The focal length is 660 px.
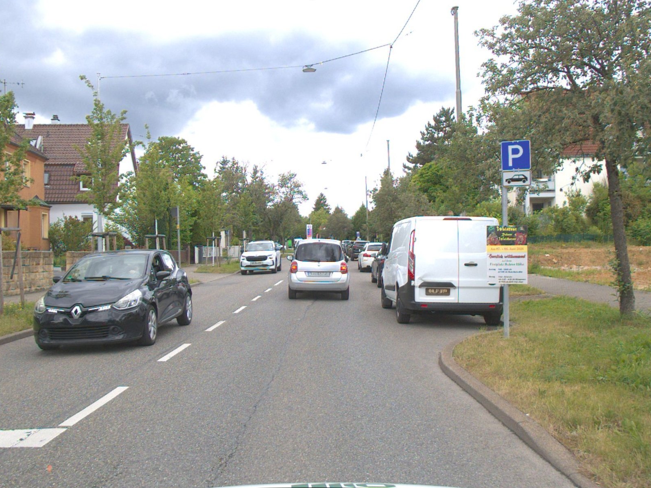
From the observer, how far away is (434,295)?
1192 centimetres

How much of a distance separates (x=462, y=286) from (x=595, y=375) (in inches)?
199

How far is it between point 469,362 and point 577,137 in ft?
12.4

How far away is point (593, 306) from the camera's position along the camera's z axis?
42.3 ft

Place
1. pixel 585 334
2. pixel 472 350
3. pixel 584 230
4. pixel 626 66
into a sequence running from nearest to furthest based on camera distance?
pixel 626 66 → pixel 472 350 → pixel 585 334 → pixel 584 230

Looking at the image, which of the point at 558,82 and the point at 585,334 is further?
the point at 558,82

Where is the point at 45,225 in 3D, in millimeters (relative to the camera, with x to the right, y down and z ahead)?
(-17579, -1075, 40792)

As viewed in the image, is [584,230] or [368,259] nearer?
[368,259]

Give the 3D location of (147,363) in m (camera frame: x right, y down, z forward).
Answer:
(-2.27, 1.46, 8.32)

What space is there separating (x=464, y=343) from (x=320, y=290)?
7577mm

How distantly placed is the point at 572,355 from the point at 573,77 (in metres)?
5.53

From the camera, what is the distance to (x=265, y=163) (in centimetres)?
5462

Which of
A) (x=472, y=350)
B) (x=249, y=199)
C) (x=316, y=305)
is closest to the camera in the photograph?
(x=472, y=350)

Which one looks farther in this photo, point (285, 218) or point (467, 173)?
point (285, 218)

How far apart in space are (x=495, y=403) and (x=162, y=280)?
6.24 metres

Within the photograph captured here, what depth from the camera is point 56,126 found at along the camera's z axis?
165ft

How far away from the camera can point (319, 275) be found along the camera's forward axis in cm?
1685

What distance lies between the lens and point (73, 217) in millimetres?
45719

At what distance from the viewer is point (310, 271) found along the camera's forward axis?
16854 mm

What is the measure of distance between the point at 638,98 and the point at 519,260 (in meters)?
28.1

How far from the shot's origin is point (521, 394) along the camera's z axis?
6.35 meters

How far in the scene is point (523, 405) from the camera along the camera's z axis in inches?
234

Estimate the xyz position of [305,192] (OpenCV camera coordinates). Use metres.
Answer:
(-2.18, -5.33, 71.69)
